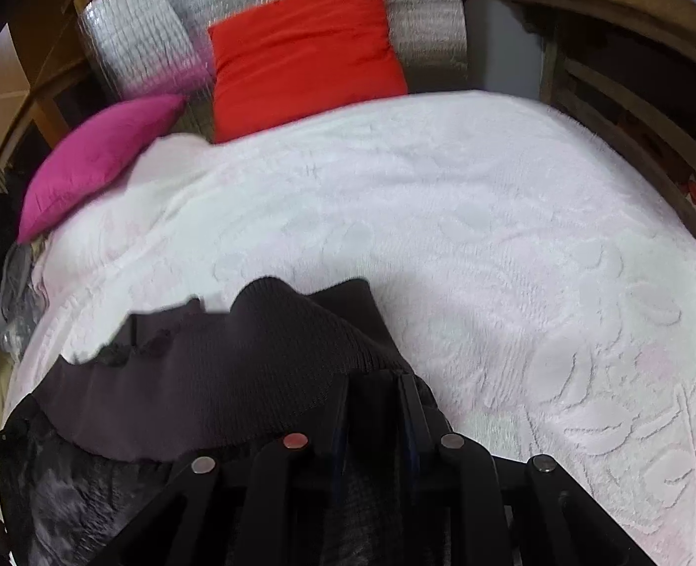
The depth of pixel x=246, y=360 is 5.9 in.
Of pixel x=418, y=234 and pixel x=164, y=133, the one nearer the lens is pixel x=418, y=234.
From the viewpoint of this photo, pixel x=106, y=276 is 13.5 in away.
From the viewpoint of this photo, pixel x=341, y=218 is 9.5 in away.
